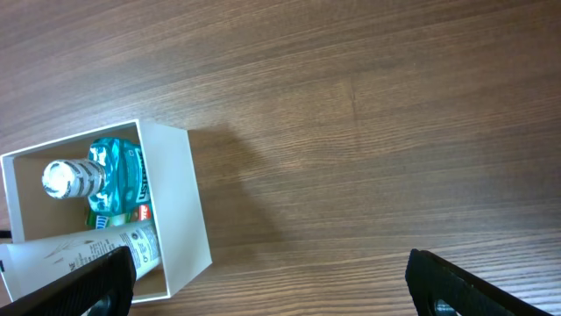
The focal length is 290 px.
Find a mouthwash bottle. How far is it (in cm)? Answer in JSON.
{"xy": [103, 178], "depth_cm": 25.2}
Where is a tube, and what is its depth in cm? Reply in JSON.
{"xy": [39, 260], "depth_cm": 20.5}
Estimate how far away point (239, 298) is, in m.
0.374
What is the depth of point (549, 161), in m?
0.314
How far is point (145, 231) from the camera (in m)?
0.295
